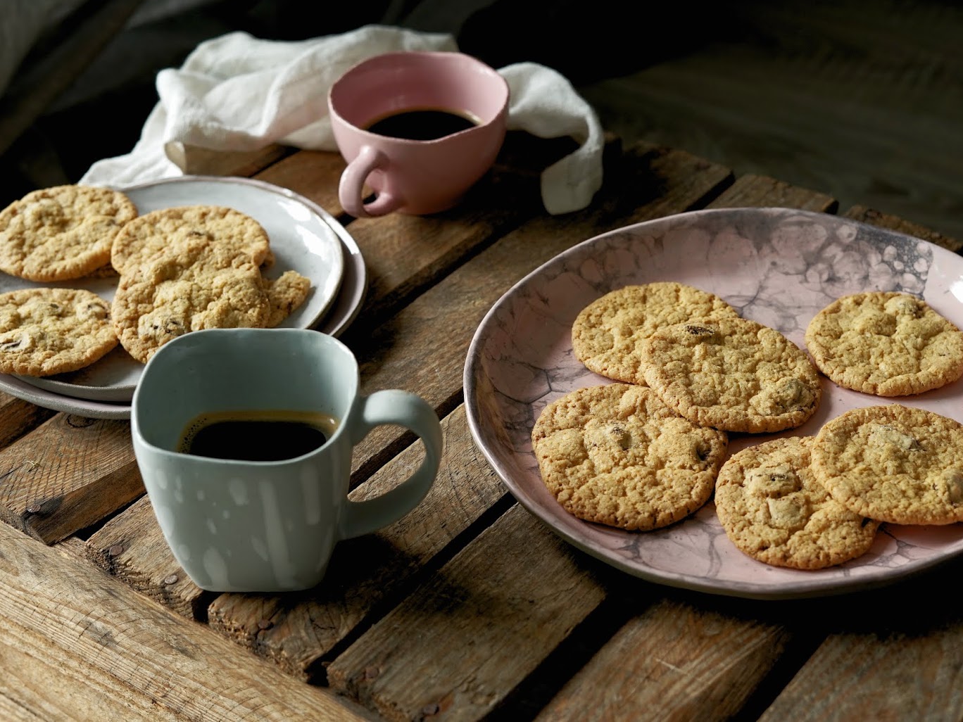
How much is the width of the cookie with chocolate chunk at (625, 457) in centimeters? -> Around 7.8 centimeters.
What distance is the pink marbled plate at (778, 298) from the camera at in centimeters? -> Around 79.7 centimeters.
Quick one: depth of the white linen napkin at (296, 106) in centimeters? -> Around 91.3 centimeters.
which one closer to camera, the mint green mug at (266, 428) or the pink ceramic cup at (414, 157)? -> The mint green mug.
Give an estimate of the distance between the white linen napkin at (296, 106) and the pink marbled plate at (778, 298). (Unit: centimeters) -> Around 29.2 centimeters.
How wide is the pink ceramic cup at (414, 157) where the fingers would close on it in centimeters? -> Around 10.0 centimeters.
